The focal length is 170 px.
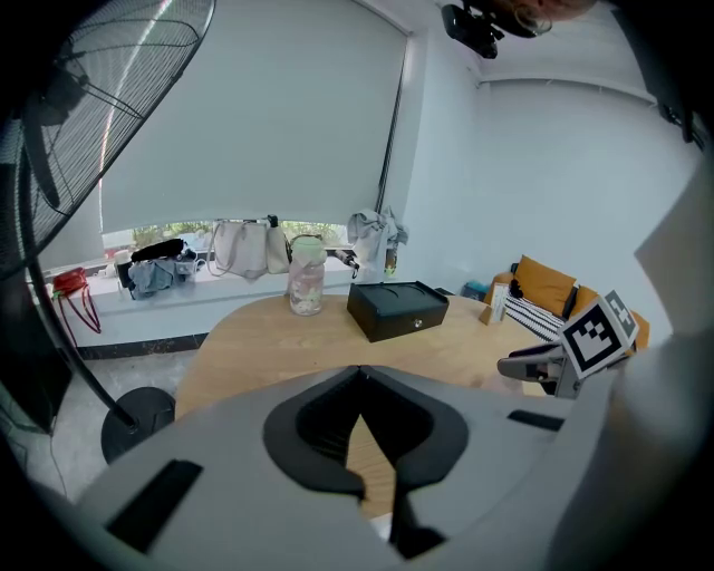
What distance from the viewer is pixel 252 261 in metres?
0.67

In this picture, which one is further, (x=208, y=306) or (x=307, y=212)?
(x=307, y=212)

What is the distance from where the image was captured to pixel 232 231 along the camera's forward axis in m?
0.64

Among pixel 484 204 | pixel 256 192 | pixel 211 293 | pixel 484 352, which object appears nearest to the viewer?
pixel 484 352

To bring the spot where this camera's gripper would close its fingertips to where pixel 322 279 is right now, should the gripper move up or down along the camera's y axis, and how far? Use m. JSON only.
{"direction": "up", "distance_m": 0.070}

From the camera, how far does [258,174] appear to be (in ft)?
2.34

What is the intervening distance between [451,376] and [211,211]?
3.710 feet

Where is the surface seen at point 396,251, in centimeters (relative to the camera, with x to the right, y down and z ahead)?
(28.2, -24.6, 115.5)

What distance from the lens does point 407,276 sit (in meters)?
1.38

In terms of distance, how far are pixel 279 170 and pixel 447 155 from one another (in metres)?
1.28

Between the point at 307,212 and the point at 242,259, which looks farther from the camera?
the point at 307,212

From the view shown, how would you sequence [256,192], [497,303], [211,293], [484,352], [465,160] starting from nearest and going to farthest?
1. [484,352]
2. [497,303]
3. [211,293]
4. [256,192]
5. [465,160]

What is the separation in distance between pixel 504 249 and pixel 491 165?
0.87m

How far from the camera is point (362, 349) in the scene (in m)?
0.33

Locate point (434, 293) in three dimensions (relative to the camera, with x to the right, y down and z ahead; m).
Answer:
(0.230, 0.022, 0.472)

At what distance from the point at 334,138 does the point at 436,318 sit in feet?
3.70

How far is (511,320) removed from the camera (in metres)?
0.54

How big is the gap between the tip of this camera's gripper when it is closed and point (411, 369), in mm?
231

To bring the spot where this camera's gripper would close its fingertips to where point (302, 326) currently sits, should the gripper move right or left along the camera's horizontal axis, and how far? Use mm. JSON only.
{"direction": "left", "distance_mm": 128}

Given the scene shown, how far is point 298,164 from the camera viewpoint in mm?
805

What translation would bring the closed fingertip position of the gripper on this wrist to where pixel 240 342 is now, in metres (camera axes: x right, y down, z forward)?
(-0.232, 0.056, 0.170)

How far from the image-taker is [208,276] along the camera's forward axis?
2.066ft

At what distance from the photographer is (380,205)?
4.042ft

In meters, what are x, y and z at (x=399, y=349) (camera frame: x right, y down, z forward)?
(0.093, 0.135, 0.342)

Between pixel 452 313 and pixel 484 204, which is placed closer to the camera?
pixel 452 313

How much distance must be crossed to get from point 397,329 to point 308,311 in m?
0.21

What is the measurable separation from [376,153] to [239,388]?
4.674ft
